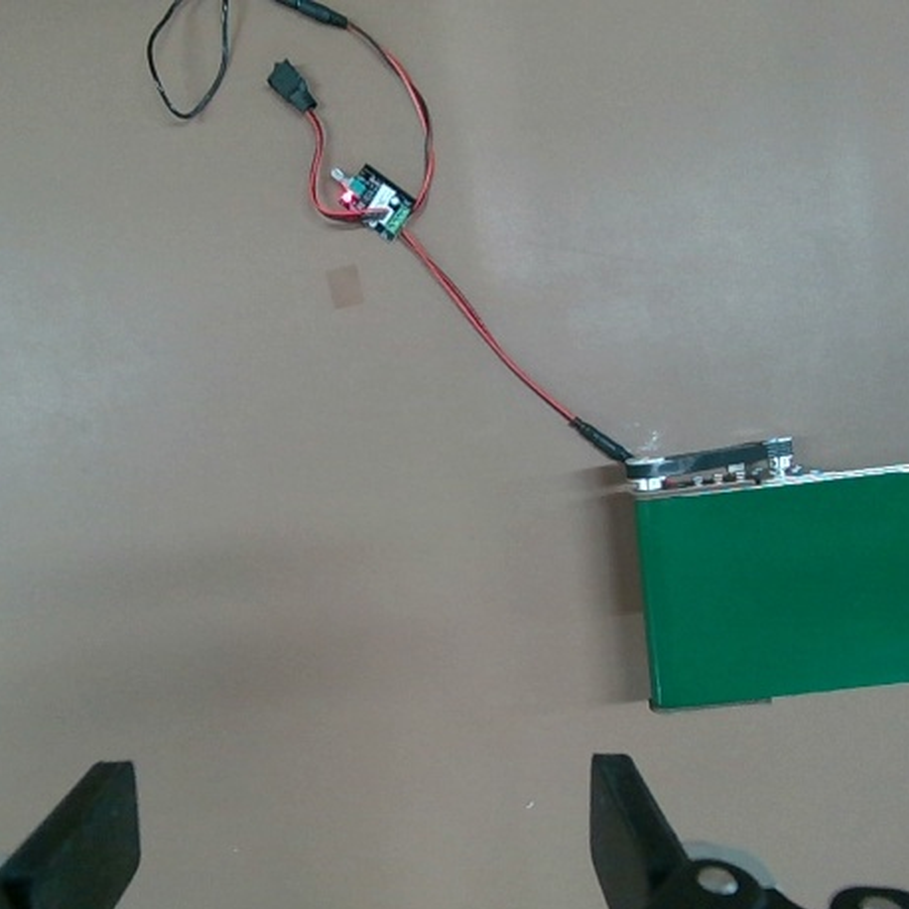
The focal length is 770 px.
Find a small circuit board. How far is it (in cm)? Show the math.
Pixel: (368, 189)
Endpoints: (333, 169), (405, 223)
Span in pixels = sqrt((405 - 333)^2 + (223 - 169)^2) = 90 px
Physical span: about 6.7 cm
Depth = focal length * physical span / span in pixels = 770 * 6.7 / 90 = 57.3 cm
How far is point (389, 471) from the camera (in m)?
0.596
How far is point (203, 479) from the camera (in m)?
0.604
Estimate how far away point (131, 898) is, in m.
0.651
